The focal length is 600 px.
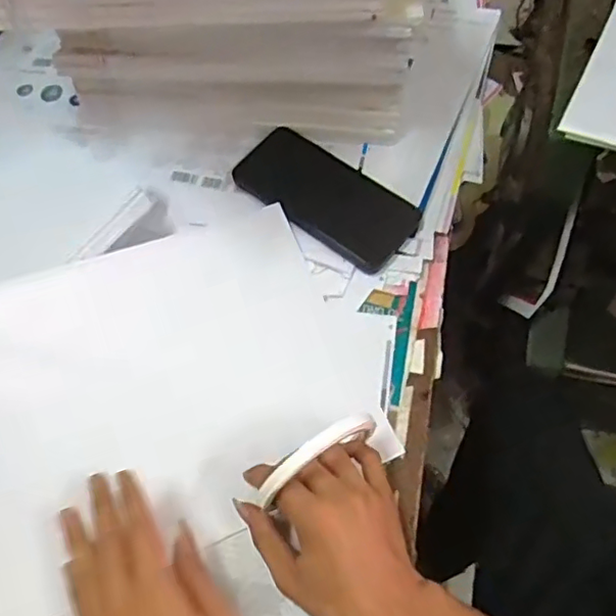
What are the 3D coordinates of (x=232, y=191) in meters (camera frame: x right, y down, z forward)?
(-0.070, -0.109, 0.554)

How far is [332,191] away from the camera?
1.796ft

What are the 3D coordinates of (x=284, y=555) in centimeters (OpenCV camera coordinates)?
(-1.5, 15.9, 38.5)

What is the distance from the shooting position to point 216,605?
34.7cm

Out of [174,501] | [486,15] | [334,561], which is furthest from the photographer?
[486,15]

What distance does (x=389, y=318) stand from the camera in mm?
504

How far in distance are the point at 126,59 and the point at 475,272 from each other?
85.0cm

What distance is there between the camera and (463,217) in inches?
43.42

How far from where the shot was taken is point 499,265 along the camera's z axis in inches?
46.11

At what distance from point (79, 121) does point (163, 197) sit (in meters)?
0.134

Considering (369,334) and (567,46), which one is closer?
(369,334)

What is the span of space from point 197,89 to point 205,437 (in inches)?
13.10

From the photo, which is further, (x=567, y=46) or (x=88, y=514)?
(x=567, y=46)

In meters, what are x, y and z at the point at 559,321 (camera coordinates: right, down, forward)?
(0.304, 0.016, 0.728)

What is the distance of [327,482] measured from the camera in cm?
38.6

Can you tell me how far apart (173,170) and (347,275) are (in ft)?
0.651

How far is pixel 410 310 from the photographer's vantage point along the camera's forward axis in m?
0.509

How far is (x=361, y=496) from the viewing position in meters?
0.374

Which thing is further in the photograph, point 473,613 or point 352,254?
point 352,254

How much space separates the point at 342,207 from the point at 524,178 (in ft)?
0.754

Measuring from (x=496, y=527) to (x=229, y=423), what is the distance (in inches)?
13.07

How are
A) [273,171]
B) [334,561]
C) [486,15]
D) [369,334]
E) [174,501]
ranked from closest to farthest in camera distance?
1. [334,561]
2. [174,501]
3. [369,334]
4. [273,171]
5. [486,15]

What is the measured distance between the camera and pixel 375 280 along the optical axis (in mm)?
517
